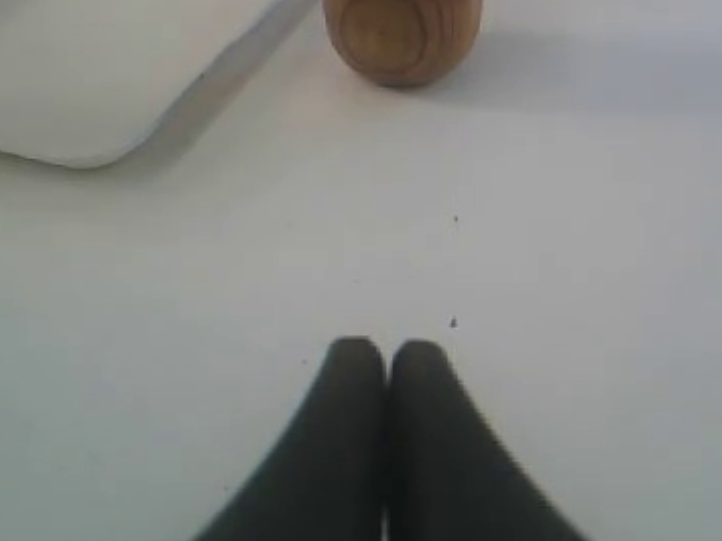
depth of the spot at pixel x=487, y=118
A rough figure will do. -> 45 cm.
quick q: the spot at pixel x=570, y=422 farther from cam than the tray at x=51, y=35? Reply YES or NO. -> NO.
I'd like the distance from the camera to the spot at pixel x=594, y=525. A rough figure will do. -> 29 cm.
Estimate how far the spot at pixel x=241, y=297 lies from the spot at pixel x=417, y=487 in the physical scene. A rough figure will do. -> 28 cm.
